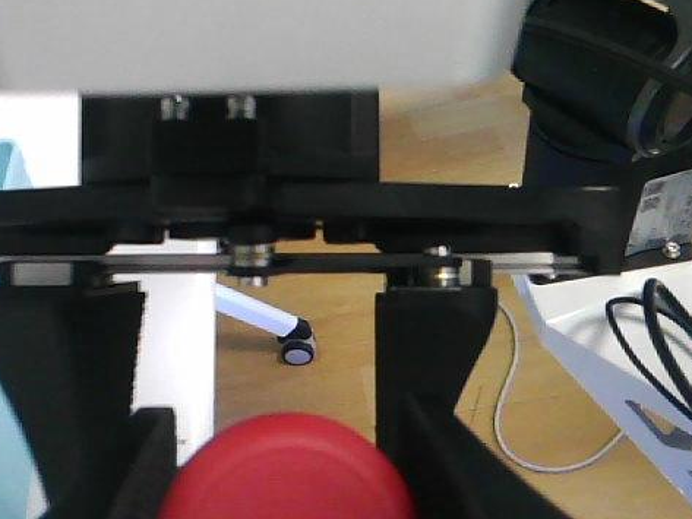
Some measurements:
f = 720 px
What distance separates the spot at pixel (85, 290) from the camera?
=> I'd estimate 154 millimetres.
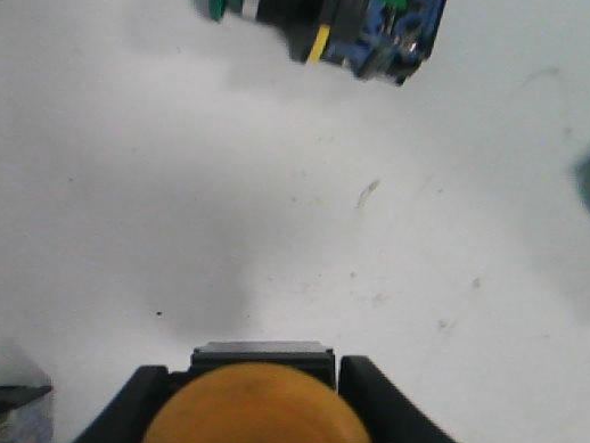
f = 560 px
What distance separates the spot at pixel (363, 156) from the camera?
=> I'd estimate 218 millimetres.
